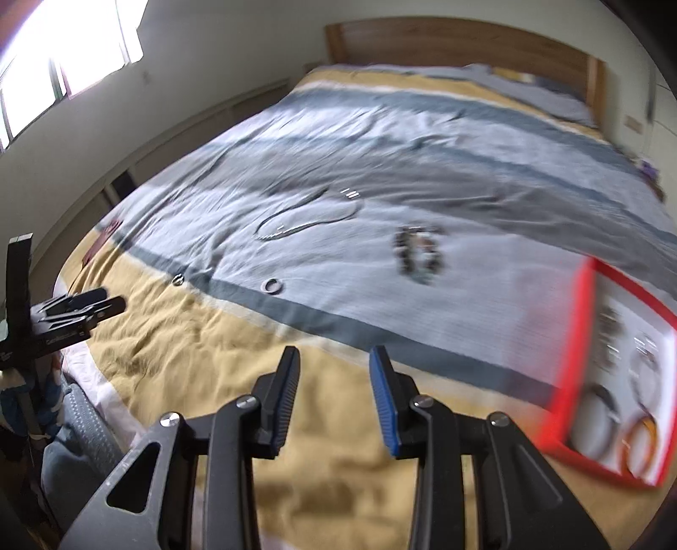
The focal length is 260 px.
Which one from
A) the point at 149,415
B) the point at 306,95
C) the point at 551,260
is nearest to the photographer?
the point at 149,415

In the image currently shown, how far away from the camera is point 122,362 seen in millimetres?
236

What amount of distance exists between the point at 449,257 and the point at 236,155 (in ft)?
1.90

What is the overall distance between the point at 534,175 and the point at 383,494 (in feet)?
1.78

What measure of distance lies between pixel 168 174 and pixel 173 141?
2.585 feet

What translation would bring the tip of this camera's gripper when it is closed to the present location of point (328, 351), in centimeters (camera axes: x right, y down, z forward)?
(-0.6, 2.0, 8.4)

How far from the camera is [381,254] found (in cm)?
27.6

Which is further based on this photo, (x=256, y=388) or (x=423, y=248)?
(x=423, y=248)

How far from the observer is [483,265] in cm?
24.5

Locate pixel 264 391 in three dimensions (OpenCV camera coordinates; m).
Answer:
(-0.025, 0.038, 0.085)

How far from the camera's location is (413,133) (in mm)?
510

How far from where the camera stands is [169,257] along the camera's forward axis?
0.34 meters

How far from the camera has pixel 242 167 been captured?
1.660 feet

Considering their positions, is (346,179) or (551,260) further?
(346,179)

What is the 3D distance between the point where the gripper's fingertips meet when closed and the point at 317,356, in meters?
0.09

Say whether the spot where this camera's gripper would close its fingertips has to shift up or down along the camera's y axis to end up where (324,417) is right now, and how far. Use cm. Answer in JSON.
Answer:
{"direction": "down", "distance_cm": 6.2}

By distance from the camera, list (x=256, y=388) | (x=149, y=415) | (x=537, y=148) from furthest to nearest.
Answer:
(x=537, y=148) > (x=149, y=415) > (x=256, y=388)

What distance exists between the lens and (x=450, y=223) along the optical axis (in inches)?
11.51

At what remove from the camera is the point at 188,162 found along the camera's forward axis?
649 mm

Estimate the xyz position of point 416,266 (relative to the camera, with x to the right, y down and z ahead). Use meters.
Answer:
(0.084, -0.019, 0.257)

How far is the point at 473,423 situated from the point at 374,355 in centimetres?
5.7

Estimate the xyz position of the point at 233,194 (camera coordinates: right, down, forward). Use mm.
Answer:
(-185, -165, 430)

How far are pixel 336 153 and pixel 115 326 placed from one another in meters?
0.50

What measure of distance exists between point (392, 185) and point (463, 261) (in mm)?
171

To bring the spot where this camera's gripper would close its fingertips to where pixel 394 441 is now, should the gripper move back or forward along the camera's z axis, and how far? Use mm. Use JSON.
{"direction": "back", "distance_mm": 61}

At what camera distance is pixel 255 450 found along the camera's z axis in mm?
64

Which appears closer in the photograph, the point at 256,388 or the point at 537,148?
the point at 256,388
